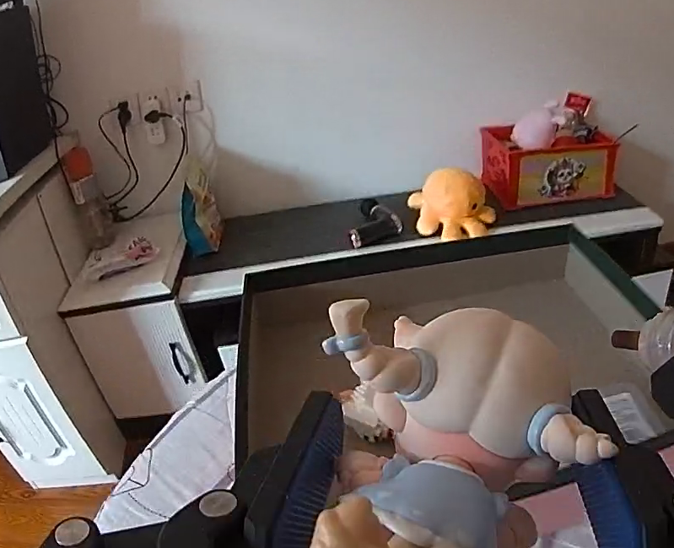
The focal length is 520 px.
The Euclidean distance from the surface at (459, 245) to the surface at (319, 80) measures 991 millimeters.
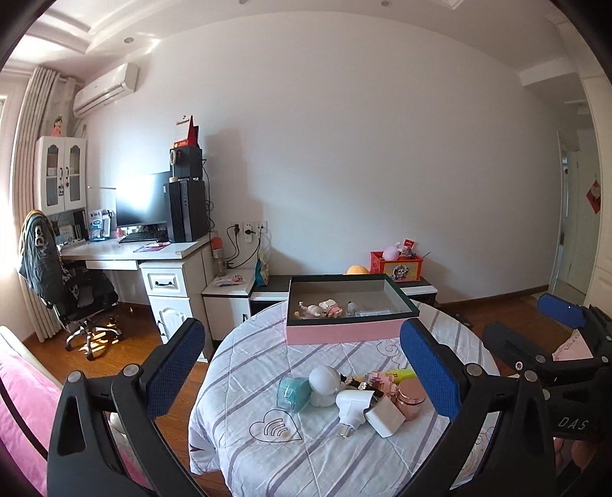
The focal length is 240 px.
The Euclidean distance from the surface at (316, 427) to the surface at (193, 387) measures 1169 millimeters.
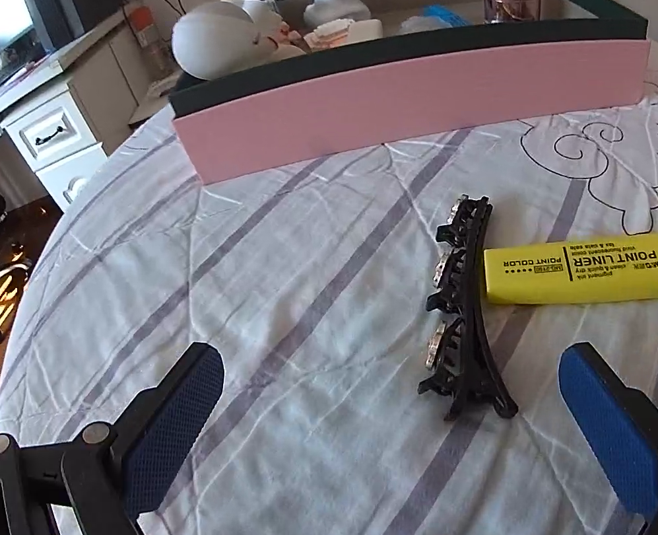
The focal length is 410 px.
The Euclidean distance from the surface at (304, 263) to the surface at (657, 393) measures 147 millimeters.
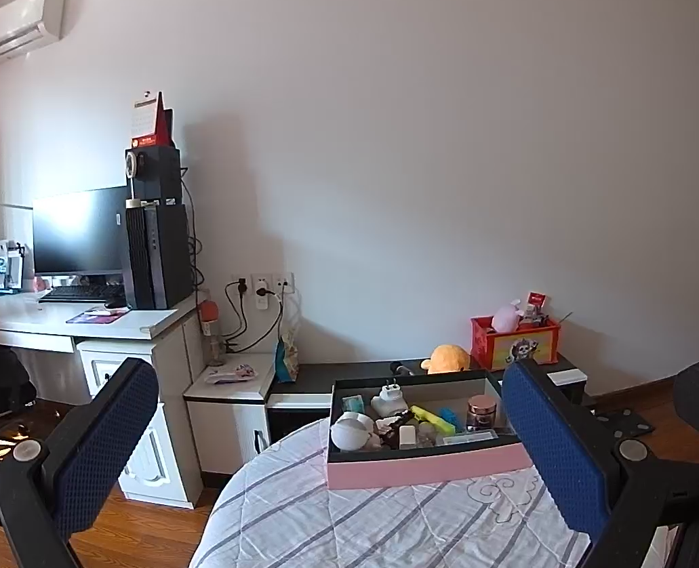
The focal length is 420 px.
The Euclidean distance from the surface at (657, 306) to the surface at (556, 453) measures 2282 millimeters.
